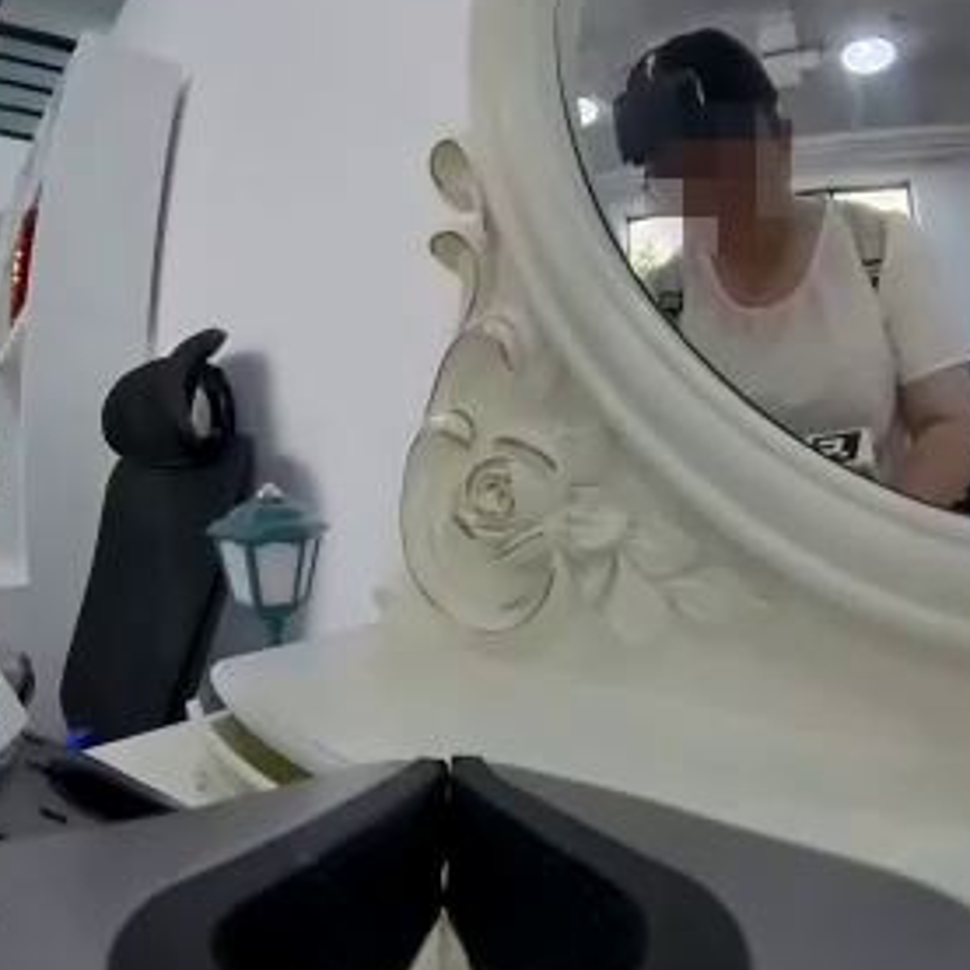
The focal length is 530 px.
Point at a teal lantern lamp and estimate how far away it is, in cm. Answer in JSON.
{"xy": [267, 541], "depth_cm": 32.8}
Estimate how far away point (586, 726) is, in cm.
23.6
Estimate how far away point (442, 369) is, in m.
0.32
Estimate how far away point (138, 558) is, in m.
0.64
